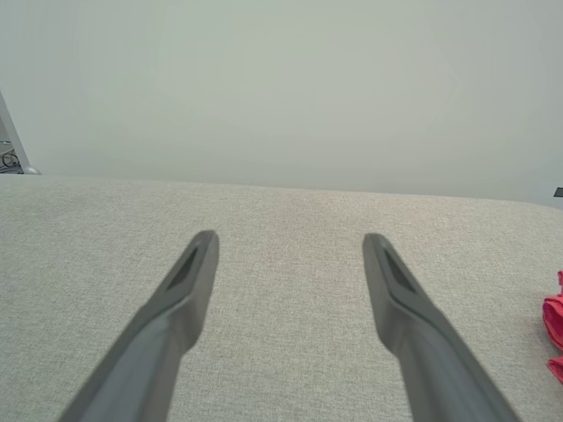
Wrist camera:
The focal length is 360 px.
How far back is point (113, 176) relative to point (63, 212), as seen by the camera (m)?
0.381m
Can you tell how far point (269, 347) is from the camera (m)?
0.283m
Depth order question: does point (278, 55) come after point (63, 379) going away from the camera? Write 1 for yes and 0 for no.
1
Between point (292, 288) and point (119, 409), which is nearer the lens?
point (119, 409)
